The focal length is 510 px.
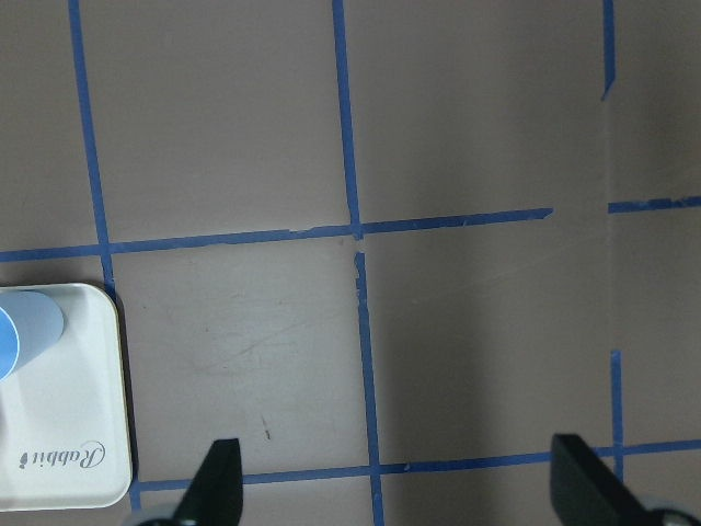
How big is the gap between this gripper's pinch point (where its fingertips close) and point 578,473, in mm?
55

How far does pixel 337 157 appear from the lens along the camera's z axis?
1.544 ft

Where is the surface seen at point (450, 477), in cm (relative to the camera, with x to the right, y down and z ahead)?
(9.6, 21.0, 50.3)

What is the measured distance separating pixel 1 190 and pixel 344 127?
326 millimetres

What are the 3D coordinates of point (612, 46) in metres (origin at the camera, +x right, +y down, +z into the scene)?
(0.236, -0.199, 0.460)

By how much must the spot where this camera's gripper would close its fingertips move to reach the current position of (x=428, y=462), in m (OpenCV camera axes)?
(0.062, 0.138, 0.342)

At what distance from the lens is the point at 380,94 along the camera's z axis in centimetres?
46.5

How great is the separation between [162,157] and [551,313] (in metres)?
0.395

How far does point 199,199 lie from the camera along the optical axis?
47.4cm

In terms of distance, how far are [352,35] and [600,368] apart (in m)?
0.392

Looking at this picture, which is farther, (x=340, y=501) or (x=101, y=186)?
(x=340, y=501)

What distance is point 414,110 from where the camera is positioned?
46.6 centimetres

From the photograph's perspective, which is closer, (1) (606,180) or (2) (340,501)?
(1) (606,180)

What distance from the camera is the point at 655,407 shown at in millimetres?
496

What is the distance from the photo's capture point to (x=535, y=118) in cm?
46.7

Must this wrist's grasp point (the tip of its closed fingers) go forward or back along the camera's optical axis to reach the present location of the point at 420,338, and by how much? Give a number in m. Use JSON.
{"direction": "forward", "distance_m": 0.328}

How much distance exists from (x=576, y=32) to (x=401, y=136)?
183 millimetres

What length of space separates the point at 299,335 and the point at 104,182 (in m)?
0.232

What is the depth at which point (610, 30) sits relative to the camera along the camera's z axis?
1.506 feet

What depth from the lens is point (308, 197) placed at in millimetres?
474

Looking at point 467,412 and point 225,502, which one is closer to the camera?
point 225,502

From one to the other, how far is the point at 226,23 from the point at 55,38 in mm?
156

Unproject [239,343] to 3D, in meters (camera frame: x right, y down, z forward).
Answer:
(-0.110, 0.075, 0.489)

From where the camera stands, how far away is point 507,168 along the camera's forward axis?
18.57 inches

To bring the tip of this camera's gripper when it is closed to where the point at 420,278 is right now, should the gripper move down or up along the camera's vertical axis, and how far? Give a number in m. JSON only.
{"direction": "up", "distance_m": 0.044}
